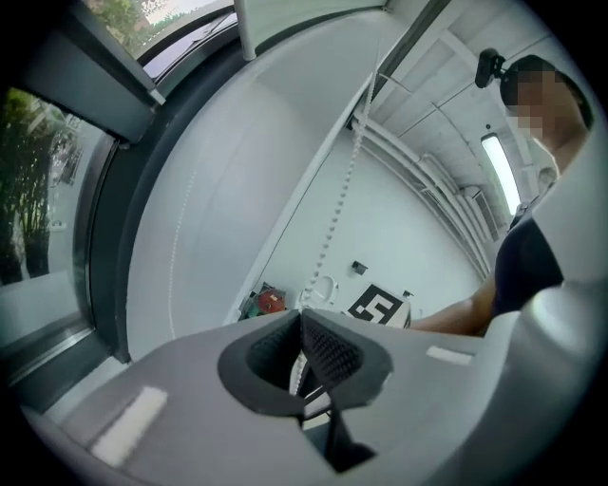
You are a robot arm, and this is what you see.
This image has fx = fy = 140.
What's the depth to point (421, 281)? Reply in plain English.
The depth is 2.03 metres.
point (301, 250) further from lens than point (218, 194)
yes
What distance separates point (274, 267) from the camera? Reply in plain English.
Somewhere near 1.71 metres.
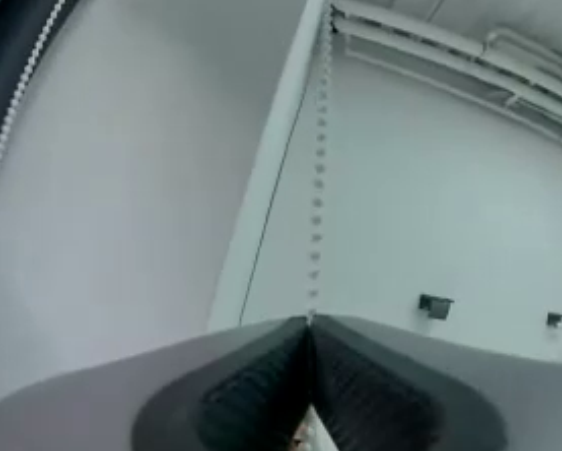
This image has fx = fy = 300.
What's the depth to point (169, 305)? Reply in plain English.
The depth is 0.22 metres.
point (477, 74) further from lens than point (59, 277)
yes
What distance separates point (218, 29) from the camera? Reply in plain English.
Somewhere near 0.23 metres.
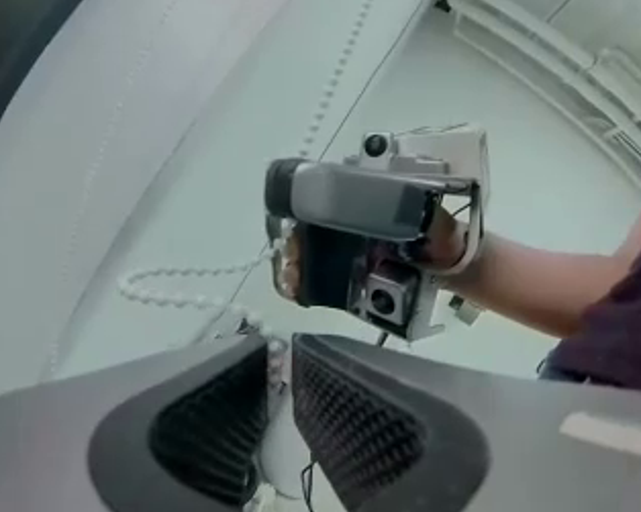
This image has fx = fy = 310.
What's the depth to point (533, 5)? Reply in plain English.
The depth is 1.37 metres.
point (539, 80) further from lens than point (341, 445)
yes
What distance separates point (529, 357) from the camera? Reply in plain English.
Somewhere near 1.85 metres.
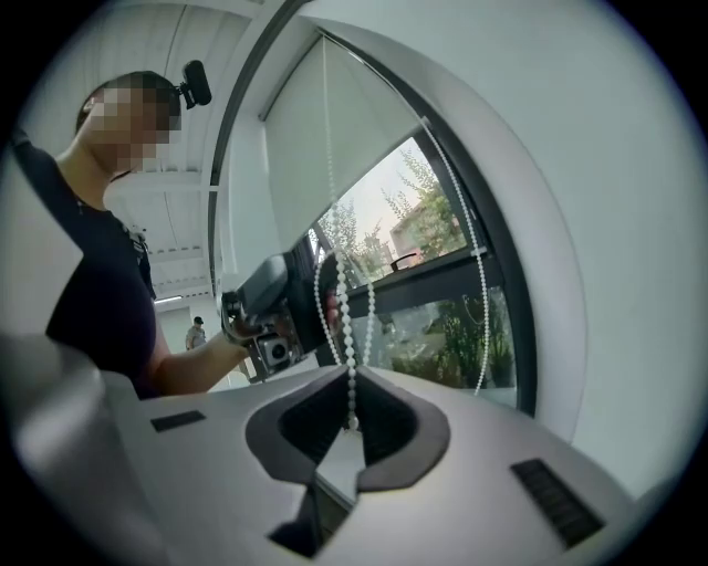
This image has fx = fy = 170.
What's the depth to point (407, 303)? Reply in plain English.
The depth is 0.43 metres.
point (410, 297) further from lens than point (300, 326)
yes
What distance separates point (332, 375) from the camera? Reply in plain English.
Somewhere near 0.09 metres.
